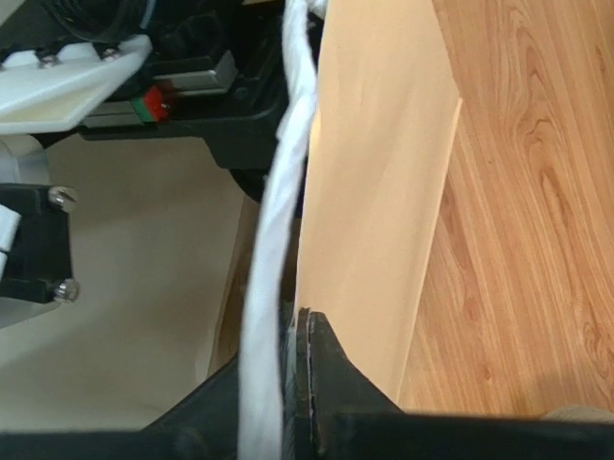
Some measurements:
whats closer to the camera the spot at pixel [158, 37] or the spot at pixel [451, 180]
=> the spot at pixel [158, 37]
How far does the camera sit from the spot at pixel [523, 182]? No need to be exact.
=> about 49 centimeters
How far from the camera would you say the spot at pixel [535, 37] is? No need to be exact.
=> about 51 centimeters
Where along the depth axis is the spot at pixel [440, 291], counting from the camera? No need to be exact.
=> about 46 centimeters
